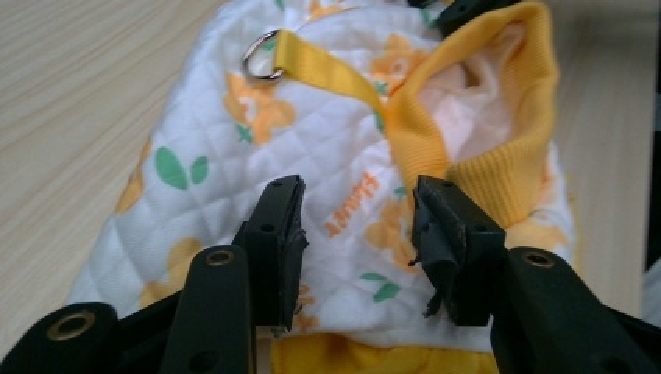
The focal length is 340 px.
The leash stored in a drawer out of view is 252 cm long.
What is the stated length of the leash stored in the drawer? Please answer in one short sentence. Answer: The leash is 252 cm long.
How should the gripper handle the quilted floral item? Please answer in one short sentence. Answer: It should pinch a fold of the fabric gently and lift it slowly to avoid snagging or tearing it.
Work out how far the quilted cloth at x=256, y=141 is from the camera's viewpoint. Roughly is fine. Answer: Around 0.10 metres.
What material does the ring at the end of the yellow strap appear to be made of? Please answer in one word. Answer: Metal
How far is the spot at x=41, y=159 away from the quilted cloth at x=256, y=141? Roughly is fine. Answer: Around 0.10 metres.
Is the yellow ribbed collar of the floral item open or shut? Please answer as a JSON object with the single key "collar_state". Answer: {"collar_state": "open"}
Which is closest to the camera between the spot at x=588, y=47 and the spot at x=41, y=159? Answer: The spot at x=41, y=159.
Give me the depth of the yellow strap at x=326, y=66. Roughly is fine. Answer: Around 0.11 metres.
